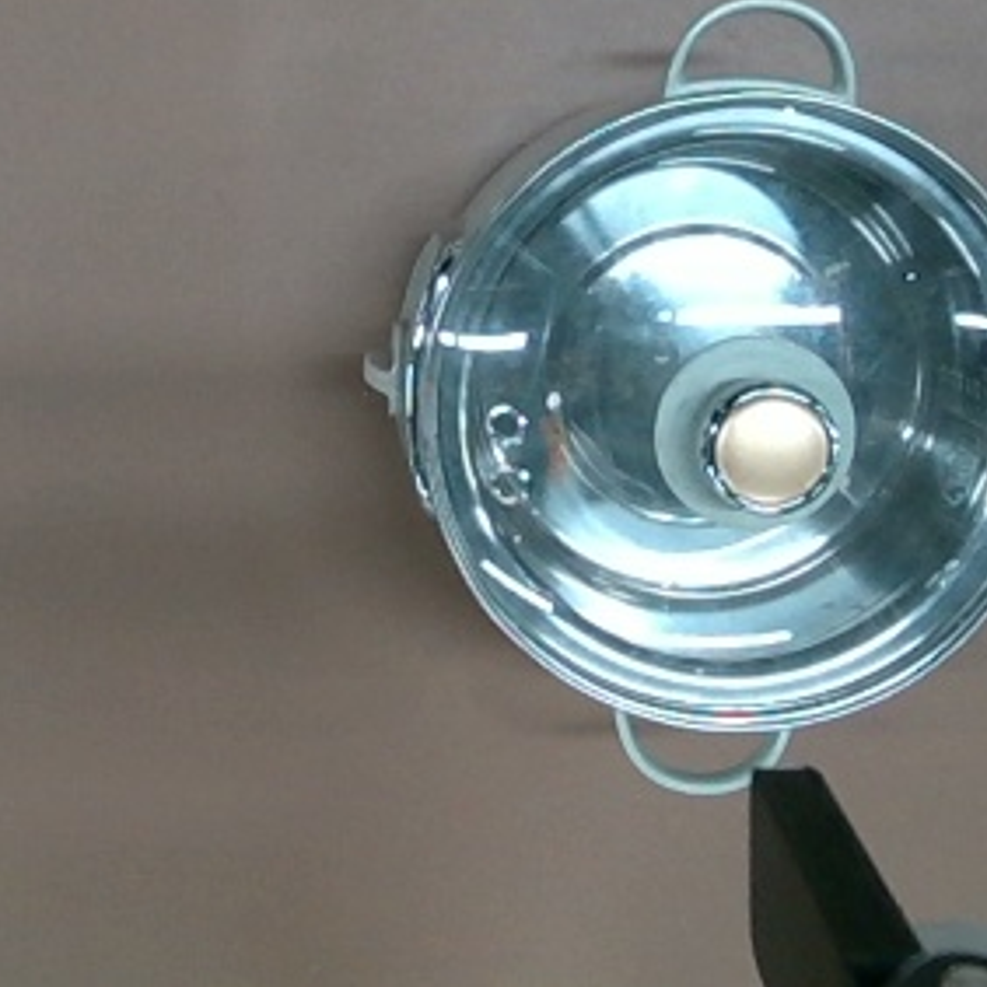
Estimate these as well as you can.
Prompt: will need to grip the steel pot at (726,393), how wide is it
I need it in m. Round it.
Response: 0.24 m.

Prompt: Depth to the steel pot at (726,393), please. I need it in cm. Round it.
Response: 46 cm.

